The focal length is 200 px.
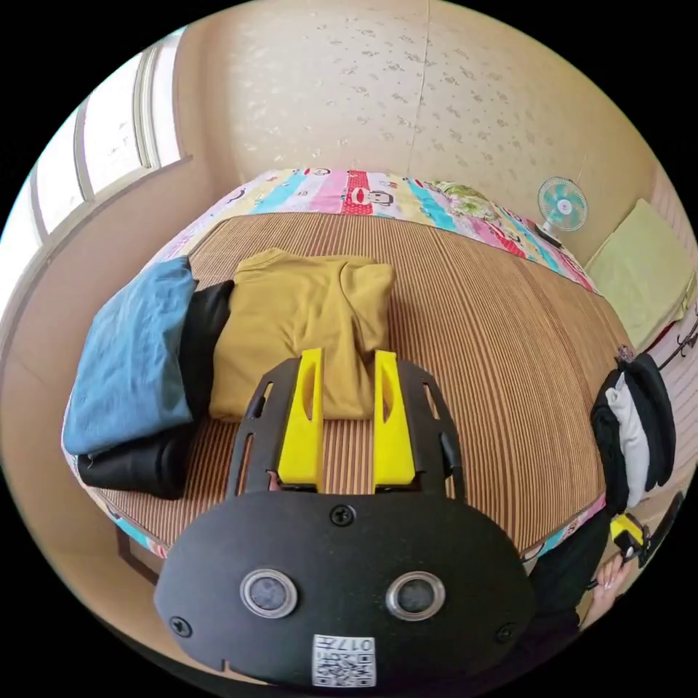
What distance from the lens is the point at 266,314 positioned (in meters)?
0.259

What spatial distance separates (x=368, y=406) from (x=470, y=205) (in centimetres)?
109.7

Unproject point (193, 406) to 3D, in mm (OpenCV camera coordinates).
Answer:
(-173, 56, 180)

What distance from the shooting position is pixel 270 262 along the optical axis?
30.6 cm

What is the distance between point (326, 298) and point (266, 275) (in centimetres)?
11.5

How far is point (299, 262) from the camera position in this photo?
1.010ft

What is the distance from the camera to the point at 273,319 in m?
0.256

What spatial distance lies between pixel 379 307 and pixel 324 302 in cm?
7.4

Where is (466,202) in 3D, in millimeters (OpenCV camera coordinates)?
(561, -753, 750)

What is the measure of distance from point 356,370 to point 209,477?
0.728ft

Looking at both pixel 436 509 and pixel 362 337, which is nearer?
pixel 436 509

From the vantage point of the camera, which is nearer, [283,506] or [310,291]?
[283,506]

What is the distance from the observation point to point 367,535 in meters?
0.041

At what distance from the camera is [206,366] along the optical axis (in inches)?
8.21

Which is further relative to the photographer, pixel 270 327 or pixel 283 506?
pixel 270 327

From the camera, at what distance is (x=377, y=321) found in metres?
0.246

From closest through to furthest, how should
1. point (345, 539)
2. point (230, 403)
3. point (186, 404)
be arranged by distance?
1. point (345, 539)
2. point (186, 404)
3. point (230, 403)

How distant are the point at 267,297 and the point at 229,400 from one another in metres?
0.152

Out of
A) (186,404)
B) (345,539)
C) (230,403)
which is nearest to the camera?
(345,539)

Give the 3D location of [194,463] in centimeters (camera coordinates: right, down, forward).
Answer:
(-19.7, 13.4, 18.8)

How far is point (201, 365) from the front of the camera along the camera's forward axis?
0.203m

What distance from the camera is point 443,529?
0.041 meters

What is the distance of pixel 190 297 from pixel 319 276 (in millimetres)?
189
